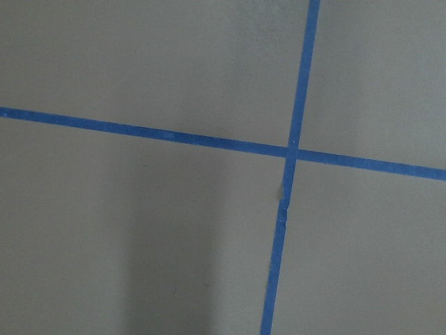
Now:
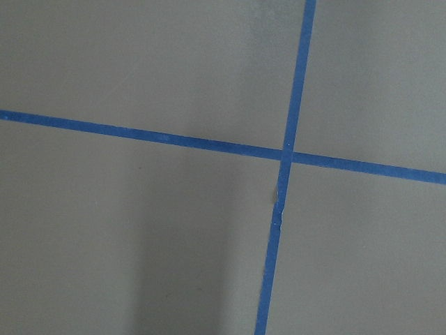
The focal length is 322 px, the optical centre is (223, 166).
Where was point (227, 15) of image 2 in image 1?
[231, 10]
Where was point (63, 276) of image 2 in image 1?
[68, 275]
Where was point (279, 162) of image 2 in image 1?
[284, 159]
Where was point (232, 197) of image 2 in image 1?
[237, 195]
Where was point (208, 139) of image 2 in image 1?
[212, 137]
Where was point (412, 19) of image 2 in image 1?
[417, 15]
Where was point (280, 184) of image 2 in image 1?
[285, 181]
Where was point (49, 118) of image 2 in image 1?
[49, 116]
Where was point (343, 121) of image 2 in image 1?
[347, 118]
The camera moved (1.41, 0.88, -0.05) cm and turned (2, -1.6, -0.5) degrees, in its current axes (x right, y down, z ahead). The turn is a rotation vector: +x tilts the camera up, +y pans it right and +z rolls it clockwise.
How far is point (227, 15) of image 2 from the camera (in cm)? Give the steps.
Same point in image 1: (231, 10)
Lens distortion: small
Corrected for the turn = (231, 10) rotated by (-2, 1.6, 0.5) degrees = (241, 24)
Parallax in x = 241 − 227 = 14 px
Pixels from centre = 241 − 223 = 18 px
Depth = (focal length × move right − pixels from centre × move ahead) / parallax = (322 × 1.41 − 18 × (-0.05)) / 14 = (454.02 − (-0.9)) / 14 = 454.92 / 14 = 32.5 cm
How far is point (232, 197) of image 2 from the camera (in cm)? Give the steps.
Same point in image 1: (237, 195)
Lens distortion: small
Corrected for the turn = (237, 195) rotated by (-2, 1.6, 0.5) degrees = (246, 207)
Parallax in x = 246 − 232 = 14 px
Pixels from centre = 246 − 223 = 23 px
Depth = (focal length × move right − pixels from centre × move ahead) / parallax = (322 × 1.41 − 23 × (-0.05)) / 14 = (454.02 − (-1.15)) / 14 = 455.17 / 14 = 32.5 cm
